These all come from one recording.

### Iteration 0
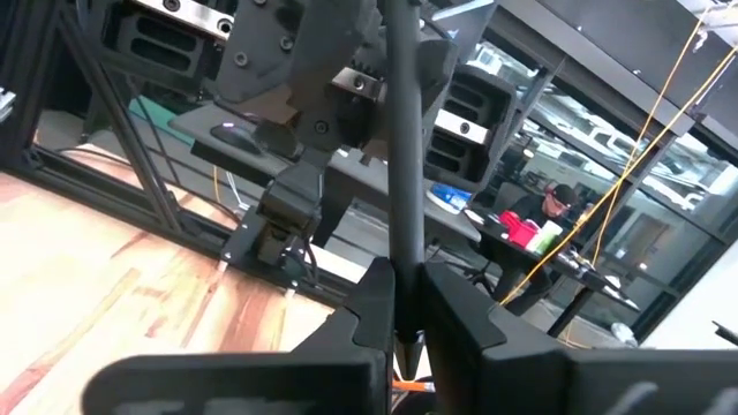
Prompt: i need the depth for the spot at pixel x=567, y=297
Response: About 3.59 meters

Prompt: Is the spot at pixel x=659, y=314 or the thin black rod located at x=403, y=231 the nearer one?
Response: The thin black rod located at x=403, y=231

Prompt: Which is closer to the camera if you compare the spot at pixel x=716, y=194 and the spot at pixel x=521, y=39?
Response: The spot at pixel x=521, y=39

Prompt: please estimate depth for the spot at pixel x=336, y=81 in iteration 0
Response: About 0.15 meters


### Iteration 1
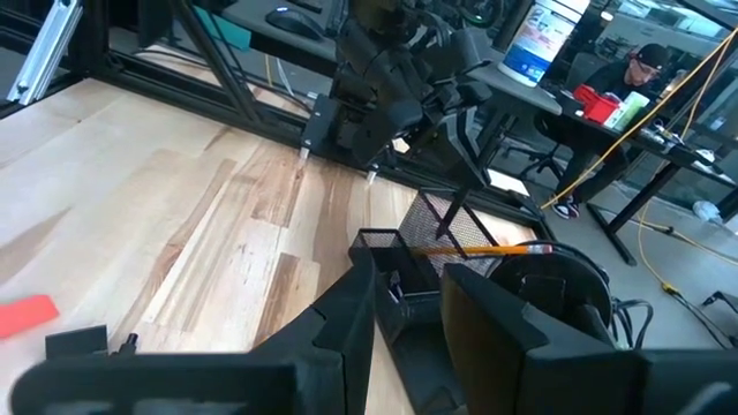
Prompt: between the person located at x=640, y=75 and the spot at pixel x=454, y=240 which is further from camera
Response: The person located at x=640, y=75

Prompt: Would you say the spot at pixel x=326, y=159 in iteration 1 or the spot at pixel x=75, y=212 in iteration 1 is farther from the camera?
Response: The spot at pixel x=326, y=159 in iteration 1


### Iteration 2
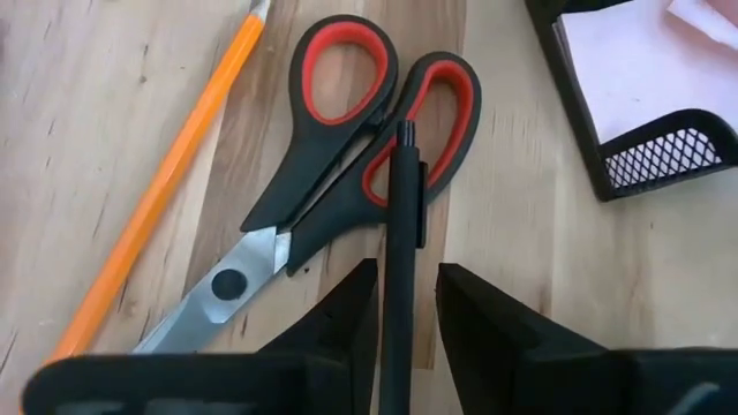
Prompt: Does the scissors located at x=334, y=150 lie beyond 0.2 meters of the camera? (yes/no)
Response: No

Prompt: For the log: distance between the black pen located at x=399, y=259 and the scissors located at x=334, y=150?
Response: About 0.04 meters

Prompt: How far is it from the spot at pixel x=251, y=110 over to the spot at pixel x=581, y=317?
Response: About 0.14 meters

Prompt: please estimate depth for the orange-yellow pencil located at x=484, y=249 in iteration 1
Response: About 0.35 meters


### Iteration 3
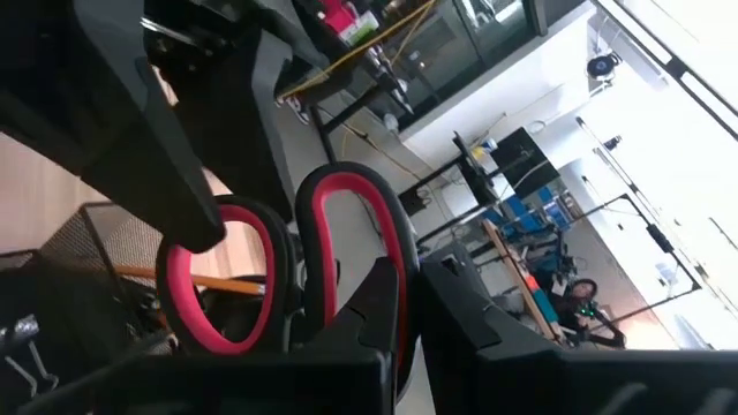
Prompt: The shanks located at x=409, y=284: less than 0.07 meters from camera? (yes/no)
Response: No

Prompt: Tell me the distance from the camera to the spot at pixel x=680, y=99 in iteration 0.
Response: About 3.43 meters

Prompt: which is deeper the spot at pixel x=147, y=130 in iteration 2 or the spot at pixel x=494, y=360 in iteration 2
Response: The spot at pixel x=147, y=130 in iteration 2

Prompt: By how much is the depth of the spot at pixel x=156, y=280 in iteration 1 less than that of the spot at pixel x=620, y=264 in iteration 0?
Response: 3.76 meters

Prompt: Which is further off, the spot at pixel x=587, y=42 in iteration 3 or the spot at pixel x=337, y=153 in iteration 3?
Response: The spot at pixel x=587, y=42 in iteration 3

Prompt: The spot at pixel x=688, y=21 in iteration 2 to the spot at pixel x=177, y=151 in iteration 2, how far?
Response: About 0.21 meters

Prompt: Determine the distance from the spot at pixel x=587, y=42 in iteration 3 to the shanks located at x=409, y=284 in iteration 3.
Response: About 5.48 meters

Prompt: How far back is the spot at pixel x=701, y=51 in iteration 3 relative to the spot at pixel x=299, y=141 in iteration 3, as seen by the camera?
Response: About 0.50 meters

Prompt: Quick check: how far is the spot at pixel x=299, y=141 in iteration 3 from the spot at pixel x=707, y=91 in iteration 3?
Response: About 3.63 meters

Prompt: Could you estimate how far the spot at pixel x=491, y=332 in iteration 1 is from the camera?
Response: About 0.07 meters

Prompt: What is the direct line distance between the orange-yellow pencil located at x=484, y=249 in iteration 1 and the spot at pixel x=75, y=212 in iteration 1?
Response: About 0.37 meters

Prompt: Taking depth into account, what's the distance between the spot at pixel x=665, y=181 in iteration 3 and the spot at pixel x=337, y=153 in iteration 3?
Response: About 3.31 meters

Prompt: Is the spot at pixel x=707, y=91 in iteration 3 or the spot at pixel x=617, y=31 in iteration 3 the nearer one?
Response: The spot at pixel x=707, y=91 in iteration 3

